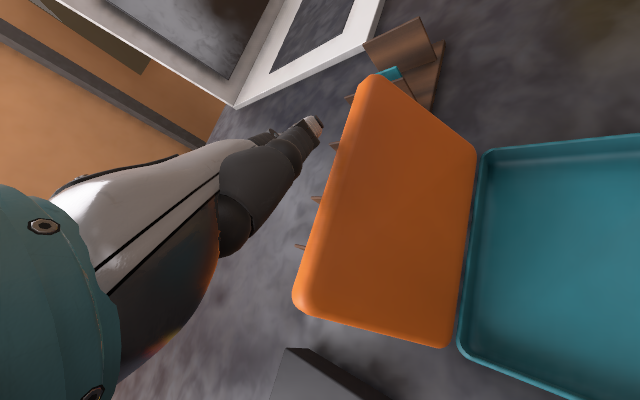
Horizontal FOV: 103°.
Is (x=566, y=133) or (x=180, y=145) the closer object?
(x=566, y=133)

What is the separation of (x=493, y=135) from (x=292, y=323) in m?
0.29

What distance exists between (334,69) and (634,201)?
1.439 ft

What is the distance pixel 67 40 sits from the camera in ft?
4.93

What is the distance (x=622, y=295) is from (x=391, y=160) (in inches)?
6.03

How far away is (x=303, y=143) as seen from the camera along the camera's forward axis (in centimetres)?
13.3

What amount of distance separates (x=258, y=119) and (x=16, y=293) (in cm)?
62.7

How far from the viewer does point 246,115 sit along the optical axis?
681 mm

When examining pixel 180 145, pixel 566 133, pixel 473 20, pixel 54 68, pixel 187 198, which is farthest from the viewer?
pixel 180 145

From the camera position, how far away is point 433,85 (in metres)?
0.30

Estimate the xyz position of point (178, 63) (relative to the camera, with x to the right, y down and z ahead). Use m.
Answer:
(-0.367, -0.354, 0.664)

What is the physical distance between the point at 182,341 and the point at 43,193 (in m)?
1.70

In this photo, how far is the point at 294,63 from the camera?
1.899 feet

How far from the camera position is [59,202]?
0.188 feet

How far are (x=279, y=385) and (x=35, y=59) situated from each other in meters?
2.09

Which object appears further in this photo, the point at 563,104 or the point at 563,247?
the point at 563,104

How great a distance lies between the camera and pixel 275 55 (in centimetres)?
68.7

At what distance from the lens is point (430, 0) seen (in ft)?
1.25

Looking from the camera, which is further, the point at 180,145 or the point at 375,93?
the point at 180,145

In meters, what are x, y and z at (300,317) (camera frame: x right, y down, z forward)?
(-0.022, 0.134, 0.292)

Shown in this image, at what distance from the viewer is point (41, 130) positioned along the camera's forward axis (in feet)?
4.70

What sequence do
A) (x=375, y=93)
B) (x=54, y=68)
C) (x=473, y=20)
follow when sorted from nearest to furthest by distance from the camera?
(x=375, y=93) → (x=473, y=20) → (x=54, y=68)

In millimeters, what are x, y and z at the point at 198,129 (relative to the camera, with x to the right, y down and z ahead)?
(-969, -562, 2040)
